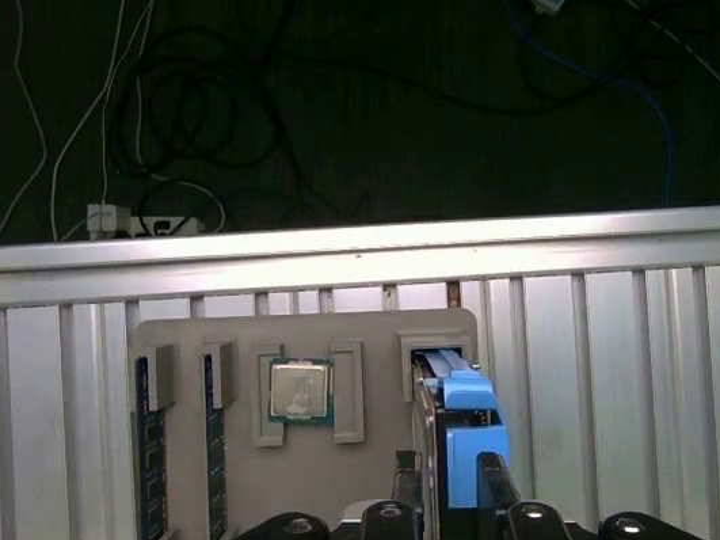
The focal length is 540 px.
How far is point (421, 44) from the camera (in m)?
1.180
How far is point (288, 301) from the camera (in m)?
0.332
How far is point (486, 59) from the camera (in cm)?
118.6
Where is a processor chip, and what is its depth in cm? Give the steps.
Position in the image: (301, 388)
Opposite edges: (270, 390), (331, 390)
Span in pixels = 331 - 270 = 61 px
Actual span ≈ 3.5 cm
Depth = focal length · actual span / span in pixels = 540 · 3.5 / 61 = 31.0 cm
